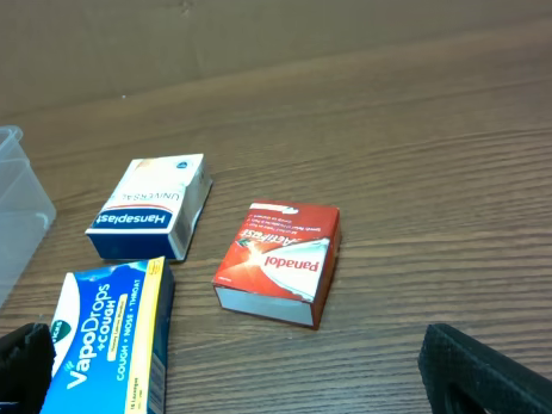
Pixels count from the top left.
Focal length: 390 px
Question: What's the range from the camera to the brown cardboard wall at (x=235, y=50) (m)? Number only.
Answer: 0.579

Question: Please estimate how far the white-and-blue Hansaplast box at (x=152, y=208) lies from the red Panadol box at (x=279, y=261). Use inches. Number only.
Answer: 4.8

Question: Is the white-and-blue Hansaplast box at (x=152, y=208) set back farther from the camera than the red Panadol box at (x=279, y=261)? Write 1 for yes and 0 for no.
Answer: 1

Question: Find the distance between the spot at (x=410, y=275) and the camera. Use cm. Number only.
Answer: 28.5

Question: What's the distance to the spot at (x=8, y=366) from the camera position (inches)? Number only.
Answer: 2.8

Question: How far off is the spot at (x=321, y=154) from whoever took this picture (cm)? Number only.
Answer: 40.6

